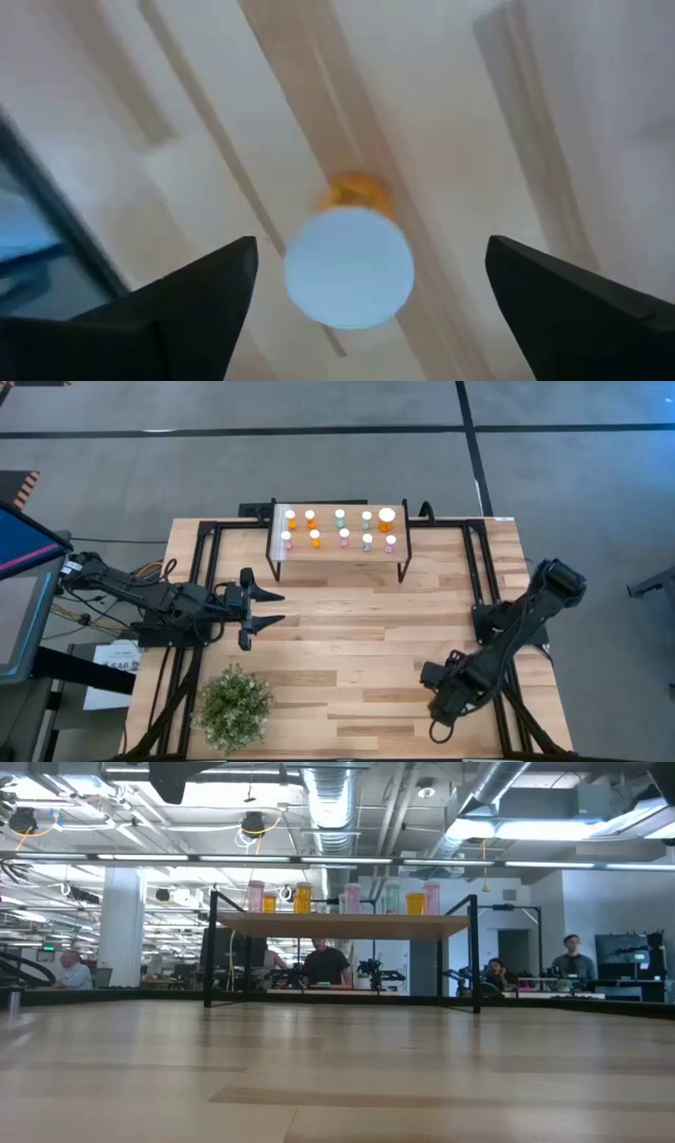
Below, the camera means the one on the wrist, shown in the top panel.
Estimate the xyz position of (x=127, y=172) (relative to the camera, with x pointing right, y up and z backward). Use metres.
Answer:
(-0.120, 0.011, -0.188)

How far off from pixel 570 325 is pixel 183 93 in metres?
0.18

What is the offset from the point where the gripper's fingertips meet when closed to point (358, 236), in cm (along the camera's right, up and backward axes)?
(-0.5, 0.4, -0.7)

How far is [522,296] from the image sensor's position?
87 mm

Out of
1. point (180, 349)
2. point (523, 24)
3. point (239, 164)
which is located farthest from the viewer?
point (239, 164)

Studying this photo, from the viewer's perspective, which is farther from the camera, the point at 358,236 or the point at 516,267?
the point at 358,236

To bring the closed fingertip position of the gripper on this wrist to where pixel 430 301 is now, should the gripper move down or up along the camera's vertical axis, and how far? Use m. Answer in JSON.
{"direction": "down", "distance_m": 0.043}

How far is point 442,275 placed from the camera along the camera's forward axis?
0.19 metres

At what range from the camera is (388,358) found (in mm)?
210

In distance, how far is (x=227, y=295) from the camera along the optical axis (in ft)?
0.27

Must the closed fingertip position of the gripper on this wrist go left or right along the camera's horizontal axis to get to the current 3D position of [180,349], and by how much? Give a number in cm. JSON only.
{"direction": "left", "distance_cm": 4.2}

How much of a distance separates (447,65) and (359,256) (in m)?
0.10

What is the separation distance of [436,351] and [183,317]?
17.9 centimetres

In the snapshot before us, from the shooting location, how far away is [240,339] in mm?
217

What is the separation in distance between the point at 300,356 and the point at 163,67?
0.18 meters

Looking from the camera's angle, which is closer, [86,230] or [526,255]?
[526,255]

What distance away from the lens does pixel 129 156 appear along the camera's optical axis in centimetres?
18.5

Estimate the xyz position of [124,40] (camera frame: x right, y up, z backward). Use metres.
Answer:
(-0.108, 0.075, -0.167)

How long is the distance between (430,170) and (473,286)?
7.1 cm

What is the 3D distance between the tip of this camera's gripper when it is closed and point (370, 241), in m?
0.008

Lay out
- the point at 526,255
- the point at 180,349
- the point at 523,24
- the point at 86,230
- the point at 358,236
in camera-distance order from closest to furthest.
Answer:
the point at 180,349 → the point at 526,255 → the point at 358,236 → the point at 523,24 → the point at 86,230

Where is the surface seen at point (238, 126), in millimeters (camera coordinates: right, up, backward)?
(-54, 34, -174)

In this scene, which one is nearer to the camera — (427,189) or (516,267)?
(516,267)

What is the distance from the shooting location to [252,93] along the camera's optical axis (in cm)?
16.9

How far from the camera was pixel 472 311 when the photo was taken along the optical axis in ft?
0.64

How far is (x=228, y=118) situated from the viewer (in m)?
0.17
